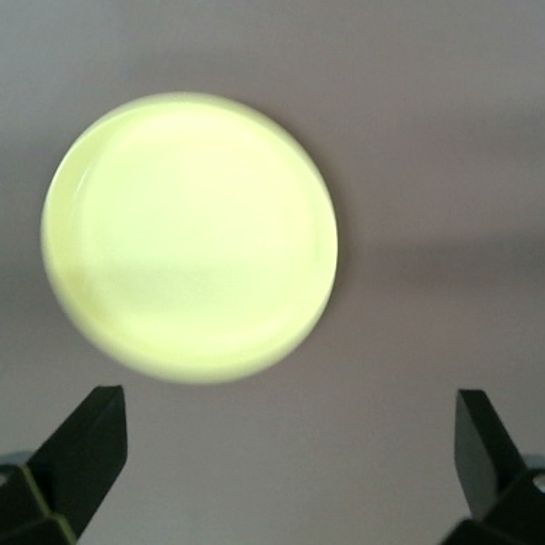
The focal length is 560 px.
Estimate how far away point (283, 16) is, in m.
0.330
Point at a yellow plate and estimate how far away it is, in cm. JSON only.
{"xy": [190, 225], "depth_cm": 35.9}
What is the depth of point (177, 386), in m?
0.394
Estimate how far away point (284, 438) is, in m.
0.403
